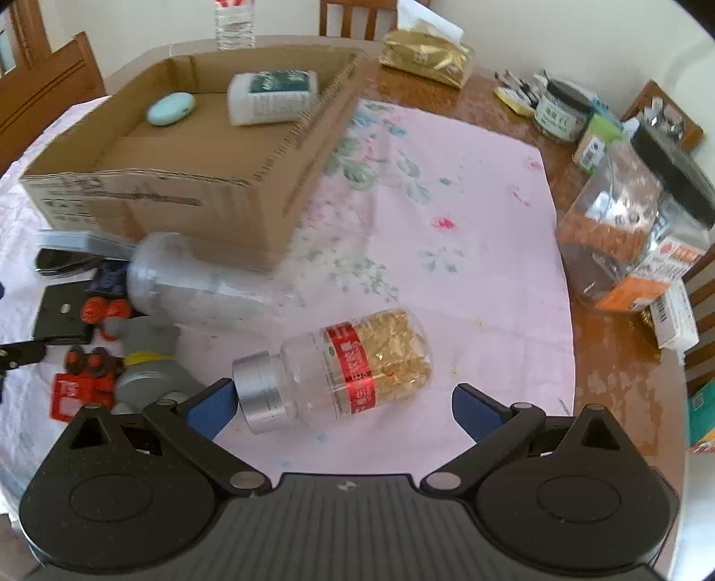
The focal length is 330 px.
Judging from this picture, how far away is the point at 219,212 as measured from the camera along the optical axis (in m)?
0.165

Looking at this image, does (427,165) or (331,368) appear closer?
(331,368)

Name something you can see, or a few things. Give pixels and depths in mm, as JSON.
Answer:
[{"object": "cardboard box", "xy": [148, 190], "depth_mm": 159}, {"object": "capsule bottle", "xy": [339, 366], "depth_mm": 124}]

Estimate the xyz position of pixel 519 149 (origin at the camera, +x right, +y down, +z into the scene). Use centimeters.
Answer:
(20.3, -18.5, 31.9)

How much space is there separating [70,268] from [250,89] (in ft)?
0.726

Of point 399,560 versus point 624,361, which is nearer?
point 399,560

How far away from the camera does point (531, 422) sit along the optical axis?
76mm

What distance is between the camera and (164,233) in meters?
0.174

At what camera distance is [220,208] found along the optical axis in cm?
16.3

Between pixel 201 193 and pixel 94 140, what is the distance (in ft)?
0.765

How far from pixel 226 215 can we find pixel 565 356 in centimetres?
23.9

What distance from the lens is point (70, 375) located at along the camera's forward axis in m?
0.145

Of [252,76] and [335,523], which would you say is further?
[252,76]

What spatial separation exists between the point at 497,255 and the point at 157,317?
0.773ft

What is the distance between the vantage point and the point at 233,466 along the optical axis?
0.060m

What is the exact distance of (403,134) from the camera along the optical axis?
12.15 inches

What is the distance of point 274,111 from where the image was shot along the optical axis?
264mm

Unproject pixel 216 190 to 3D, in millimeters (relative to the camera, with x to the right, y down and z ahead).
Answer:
(-65, -59, 152)
